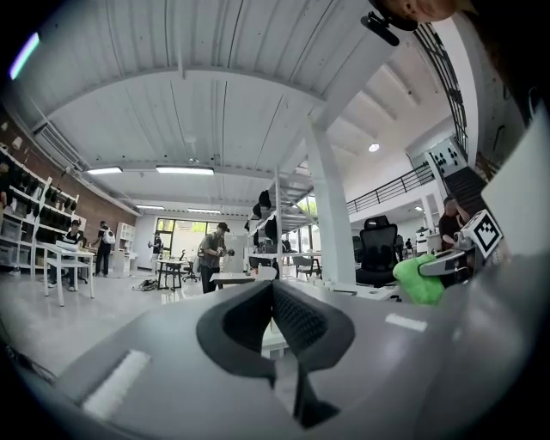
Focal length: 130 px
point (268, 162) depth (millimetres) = 2733
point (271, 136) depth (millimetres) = 2043
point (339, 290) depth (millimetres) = 708
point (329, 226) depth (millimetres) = 1171
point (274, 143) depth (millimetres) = 2198
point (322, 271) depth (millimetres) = 1190
